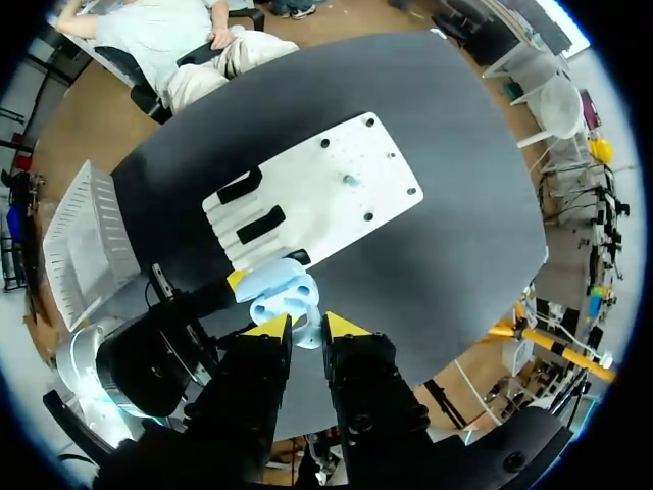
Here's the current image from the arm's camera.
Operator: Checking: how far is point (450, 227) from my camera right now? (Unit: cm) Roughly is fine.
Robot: 31 cm.
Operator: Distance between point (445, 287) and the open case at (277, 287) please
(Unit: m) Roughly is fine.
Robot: 0.31 m.
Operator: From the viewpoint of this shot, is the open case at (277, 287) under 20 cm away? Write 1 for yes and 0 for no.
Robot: 1
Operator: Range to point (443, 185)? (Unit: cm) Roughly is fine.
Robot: 31 cm.
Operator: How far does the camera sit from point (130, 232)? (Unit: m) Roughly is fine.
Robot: 0.29 m.
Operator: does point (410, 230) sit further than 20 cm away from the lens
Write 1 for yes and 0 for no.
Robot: 1
